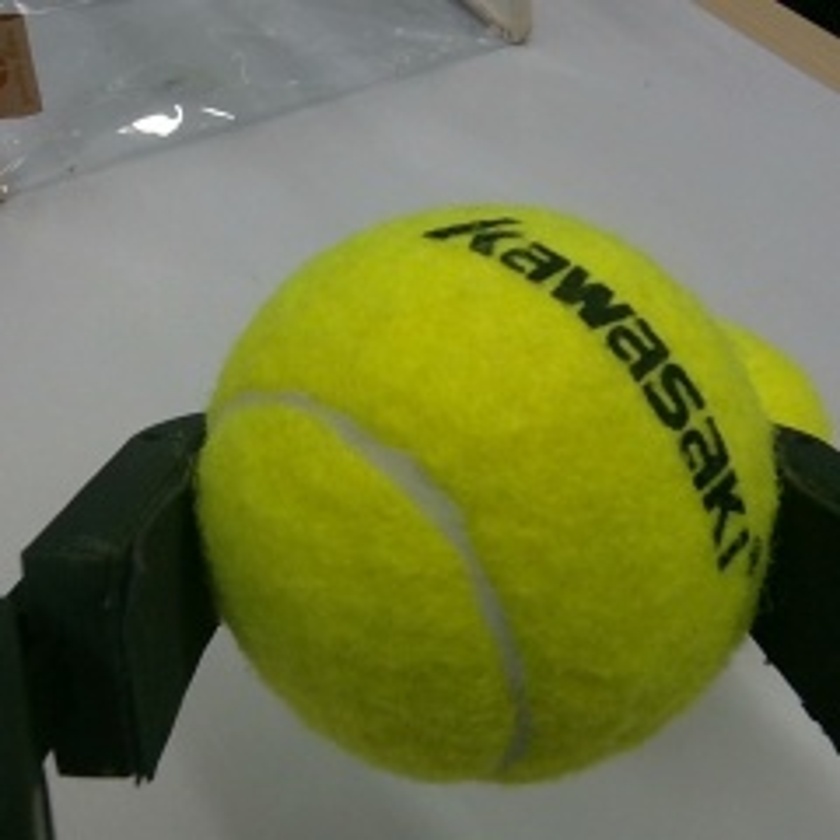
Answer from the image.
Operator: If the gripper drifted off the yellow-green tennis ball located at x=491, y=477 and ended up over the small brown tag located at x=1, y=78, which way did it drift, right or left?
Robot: left
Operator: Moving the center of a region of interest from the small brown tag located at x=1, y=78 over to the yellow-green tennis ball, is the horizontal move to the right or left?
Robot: right
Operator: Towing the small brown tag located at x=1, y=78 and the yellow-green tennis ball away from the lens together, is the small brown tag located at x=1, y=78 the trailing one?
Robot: no
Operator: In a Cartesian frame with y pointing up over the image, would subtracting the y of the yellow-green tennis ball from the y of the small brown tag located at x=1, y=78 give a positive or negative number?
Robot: positive
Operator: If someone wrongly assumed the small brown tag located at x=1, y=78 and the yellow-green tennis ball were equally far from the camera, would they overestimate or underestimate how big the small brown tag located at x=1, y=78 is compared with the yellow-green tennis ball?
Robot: underestimate
